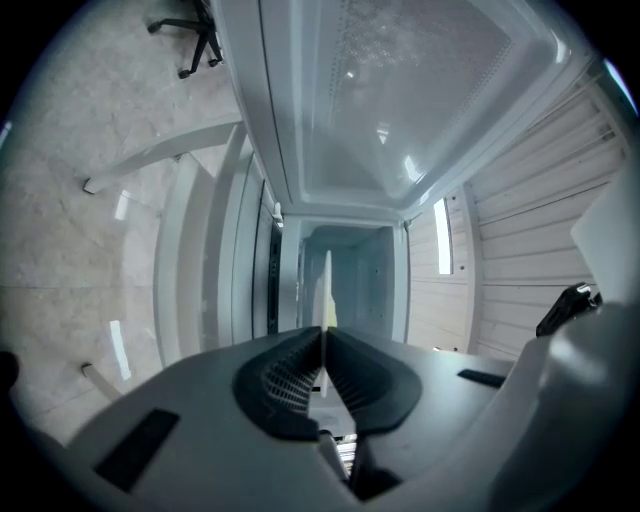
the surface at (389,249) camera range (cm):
23.4
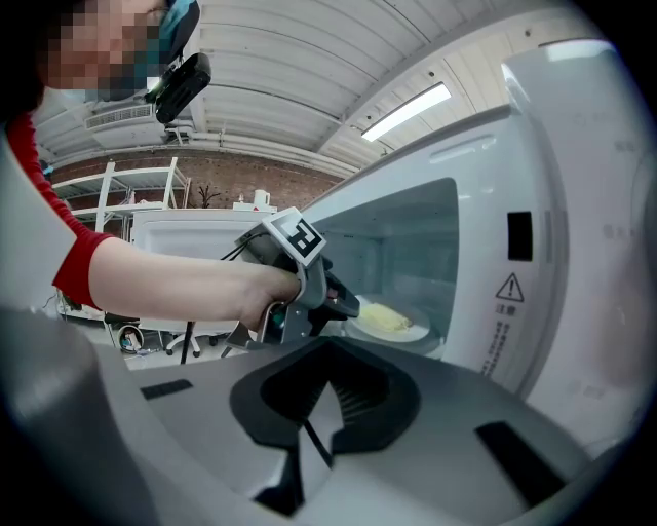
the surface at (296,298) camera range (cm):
15.6
